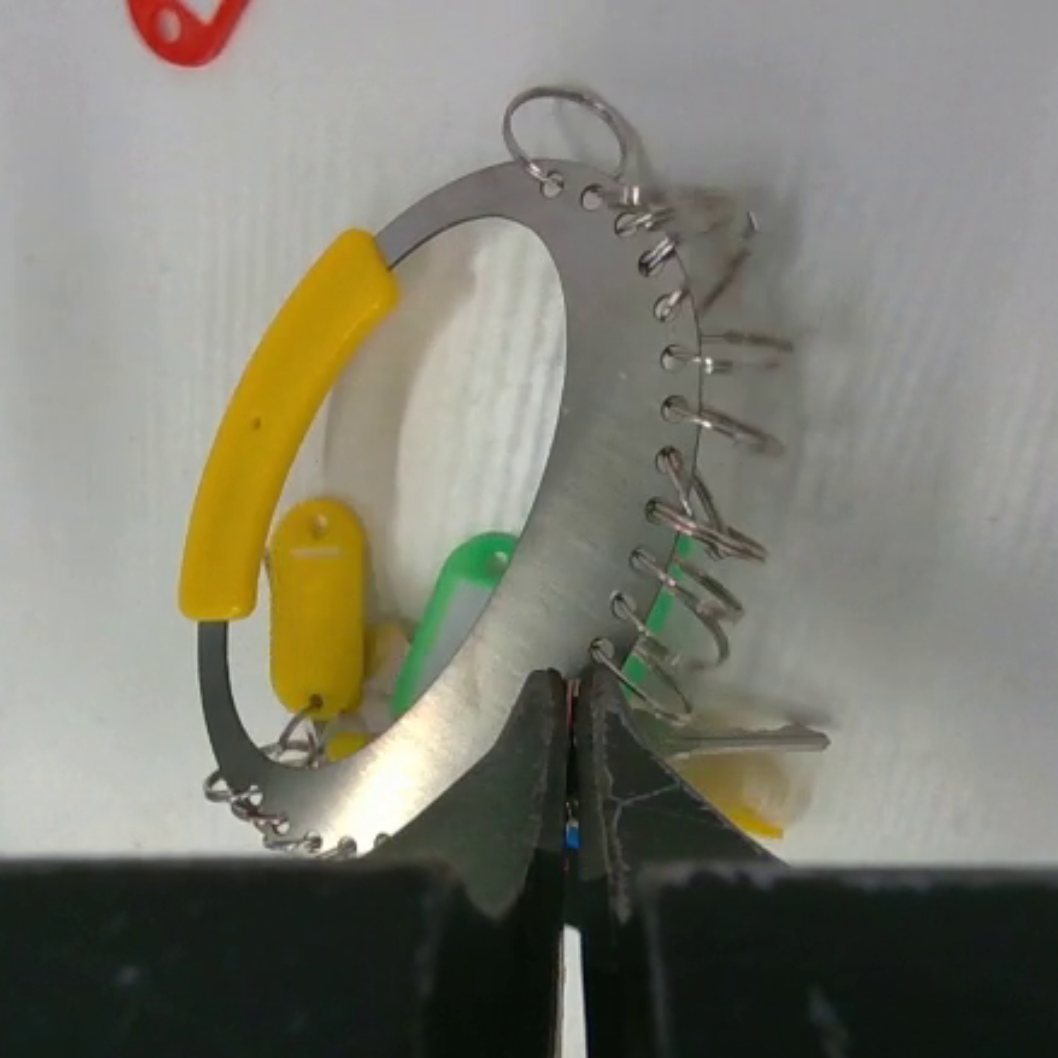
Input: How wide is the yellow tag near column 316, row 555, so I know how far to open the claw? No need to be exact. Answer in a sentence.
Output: That'd be about 2 centimeters.
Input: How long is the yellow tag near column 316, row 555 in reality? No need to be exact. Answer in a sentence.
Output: I'd say 4 centimeters.
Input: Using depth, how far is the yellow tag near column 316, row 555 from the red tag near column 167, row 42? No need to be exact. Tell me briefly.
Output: roughly 11 centimeters
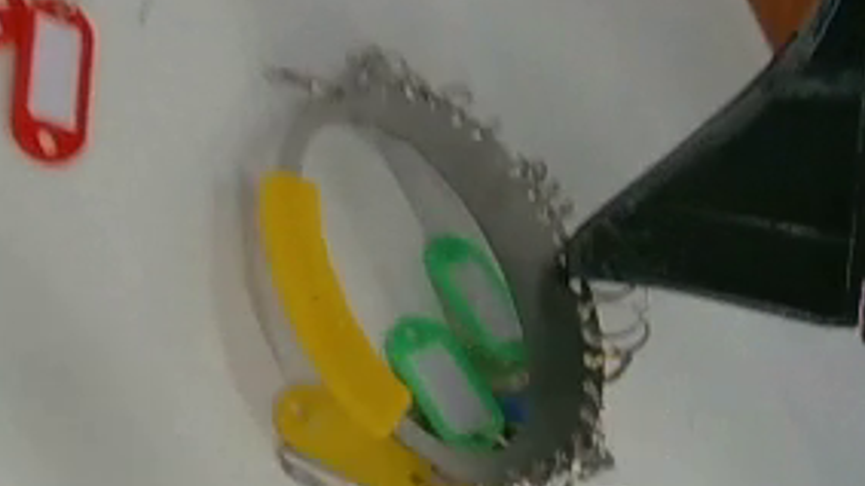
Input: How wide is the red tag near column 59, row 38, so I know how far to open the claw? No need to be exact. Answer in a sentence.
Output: That'd be about 2 centimeters.
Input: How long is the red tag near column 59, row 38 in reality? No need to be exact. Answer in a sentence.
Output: I'd say 5 centimeters.
